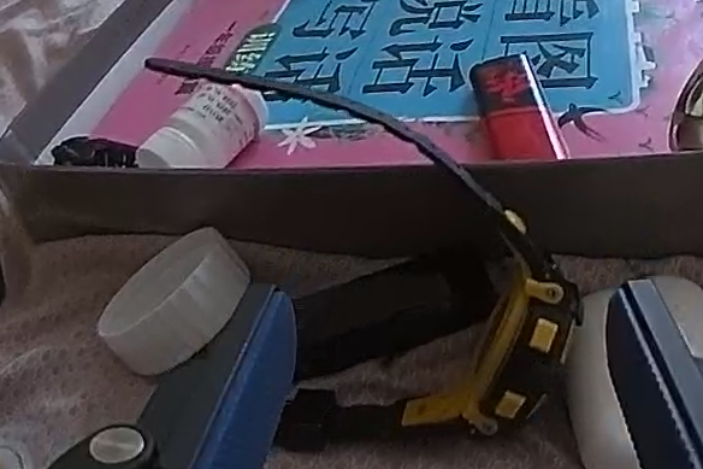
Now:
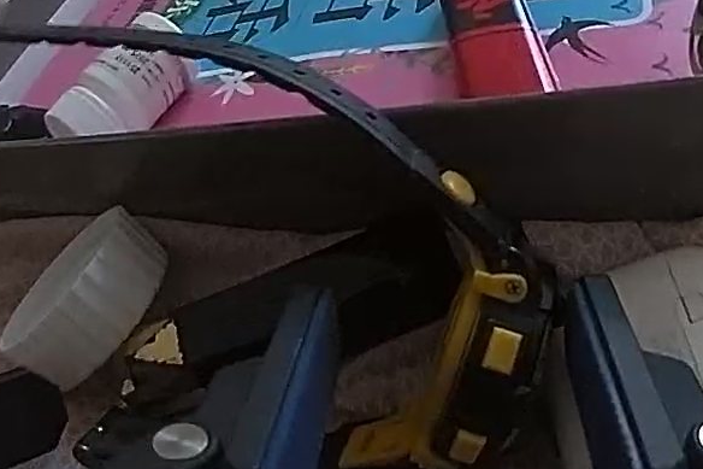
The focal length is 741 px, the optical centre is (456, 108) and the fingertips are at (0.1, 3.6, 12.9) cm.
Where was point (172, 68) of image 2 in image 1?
[248, 120]
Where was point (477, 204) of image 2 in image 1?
[527, 234]
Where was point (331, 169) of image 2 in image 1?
[394, 208]
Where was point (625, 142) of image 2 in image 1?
[619, 199]
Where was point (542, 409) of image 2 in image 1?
[560, 384]
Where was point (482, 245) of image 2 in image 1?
[531, 262]
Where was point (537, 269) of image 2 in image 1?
[566, 283]
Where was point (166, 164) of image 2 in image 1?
[246, 197]
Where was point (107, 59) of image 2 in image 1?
[195, 107]
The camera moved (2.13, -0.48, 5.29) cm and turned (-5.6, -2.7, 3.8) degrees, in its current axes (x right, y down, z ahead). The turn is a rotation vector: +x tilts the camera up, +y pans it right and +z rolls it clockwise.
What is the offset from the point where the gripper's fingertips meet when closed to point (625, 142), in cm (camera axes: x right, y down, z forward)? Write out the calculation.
In image 1: (619, 199)
Lens distortion: too large to triangulate
Depth ≈ 13.8 cm
Right of the camera = (x - centre x) × depth / focal length = (625 - 456) × 13.8 / 741 = 3.1 cm
Down from the camera = (y - centre y) × depth / focal length = (142 - 108) × 13.8 / 741 = 0.6 cm
Offset = (right, down, depth) - fingertips = (3.1, 0.6, 13.8) - (0.1, 3.6, 12.9) = (3.0, -3.0, 0.9) cm
Is that point where the fingertips would close? no
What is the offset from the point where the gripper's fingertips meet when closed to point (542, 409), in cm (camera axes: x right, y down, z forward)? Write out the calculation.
In image 1: (560, 384)
Lens distortion: large, but it mostly cancels out here
Corrected for the turn = (560, 384) rotated by (5.6, 2.7, -3.8) degrees = (608, 298)
Shift in y = 298 - 409 = -111 px
Pixels from centre = 298 - 108 = 190 px
Depth = (focal length × move down - pixels from centre × move ahead) / shift = (741 × (-0.48) - 190 × 5.29) / (-111) = (-355.68 - 1005.1) / (-111) = -1360.78 / (-111) = 12.3 cm
Right of the camera ≈ 1.5 cm
Down from the camera ≈ 5.3 cm
Offset = (right, down, depth) - fingertips = (1.5, 5.3, 12.3) - (0.1, 3.6, 12.9) = (1.4, 1.7, -0.6) cm
Is that point where the fingertips would close? maybe
